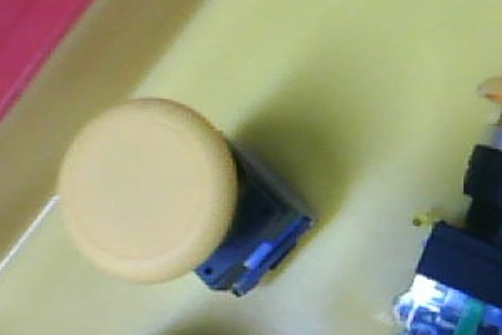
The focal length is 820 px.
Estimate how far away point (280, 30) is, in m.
0.25
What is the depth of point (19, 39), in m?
0.23
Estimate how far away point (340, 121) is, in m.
0.24
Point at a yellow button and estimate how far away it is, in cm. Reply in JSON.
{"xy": [148, 173], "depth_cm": 16.6}
